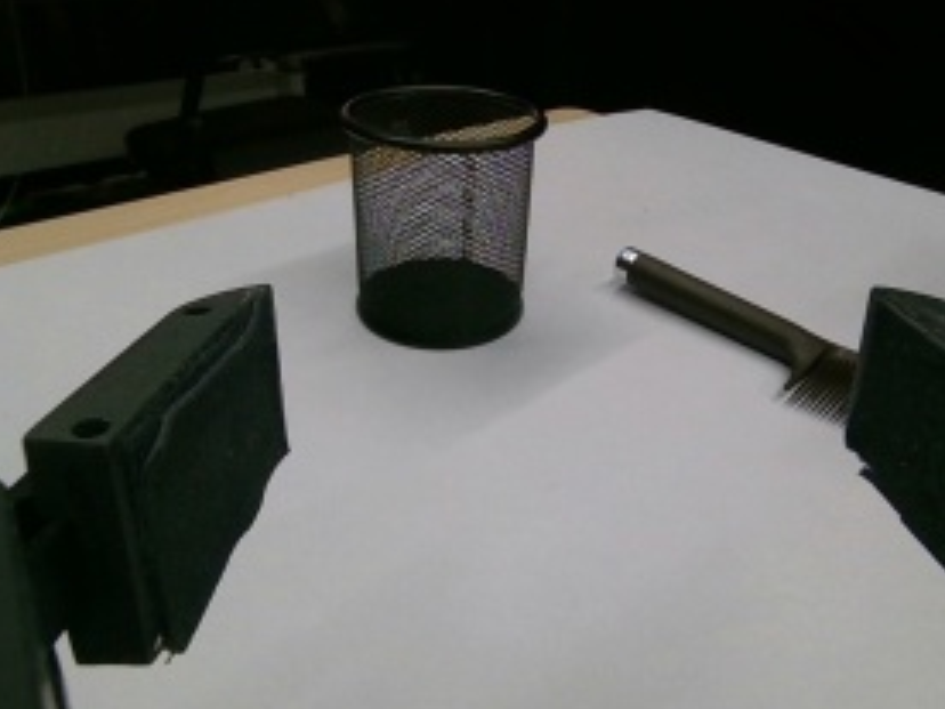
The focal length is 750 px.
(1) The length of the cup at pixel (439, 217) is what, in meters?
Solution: 0.127m
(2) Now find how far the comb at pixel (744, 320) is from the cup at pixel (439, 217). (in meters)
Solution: 0.155m
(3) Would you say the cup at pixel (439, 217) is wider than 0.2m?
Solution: no
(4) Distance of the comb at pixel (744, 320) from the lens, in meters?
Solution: 0.359m
